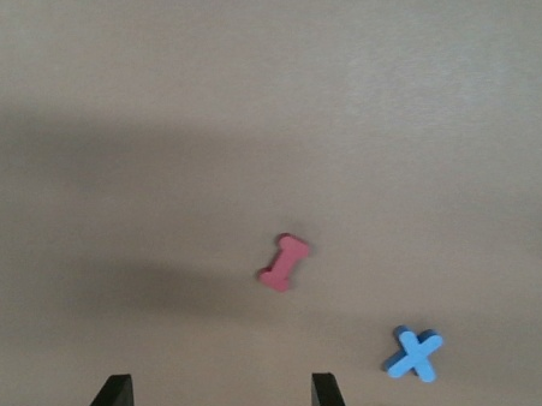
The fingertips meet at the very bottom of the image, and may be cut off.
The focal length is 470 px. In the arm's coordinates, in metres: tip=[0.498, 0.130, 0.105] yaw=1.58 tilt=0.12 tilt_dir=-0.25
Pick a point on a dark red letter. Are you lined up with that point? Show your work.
Dark red letter: at (281, 262)
Where the gripper would land: (237, 282)
Error right in the image ≈ 0.025 m
Error up in the image ≈ 0.015 m
Image right, in the arm's axes = (cos(yaw), sin(yaw)) = (cos(1.58), sin(1.58)) = (-0.009, 1.000)
Image up, in the arm's axes = (-sin(yaw), cos(yaw)) = (-1.000, -0.009)
Move = error right × image right + error up × image up = 0.025 × (-0.009, 1.000) + 0.015 × (-1.000, -0.009) = (-0.015, 0.025) m
New position = tip + move = (0.498, 0.130) + (-0.015, 0.025) = (0.483, 0.155) m
Distance to move = √((-0.015)² + 0.025²) = 0.029 m
Lined up (within 0.02 m)? 0.029 ≥ 0.02, so no
